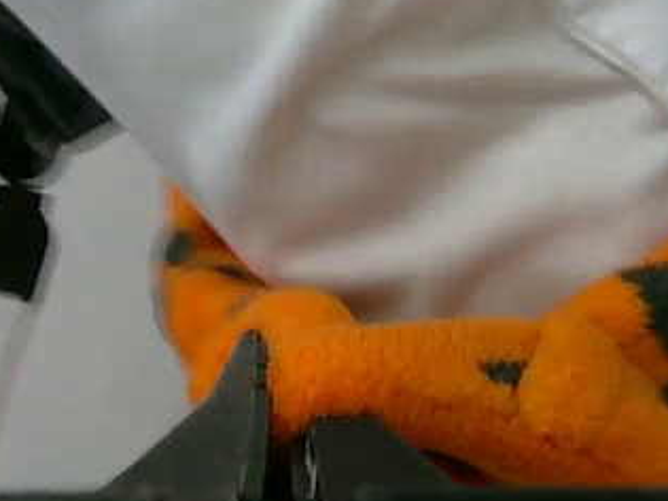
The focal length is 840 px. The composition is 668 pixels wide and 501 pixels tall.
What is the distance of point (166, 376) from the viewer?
90.1cm

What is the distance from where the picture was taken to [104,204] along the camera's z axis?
829 mm

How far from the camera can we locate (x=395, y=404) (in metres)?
0.112

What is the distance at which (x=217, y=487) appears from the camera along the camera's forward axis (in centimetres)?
8.0

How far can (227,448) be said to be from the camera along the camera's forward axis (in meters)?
0.091

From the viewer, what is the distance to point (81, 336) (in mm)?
868

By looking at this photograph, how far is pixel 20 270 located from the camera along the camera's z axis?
1.825ft
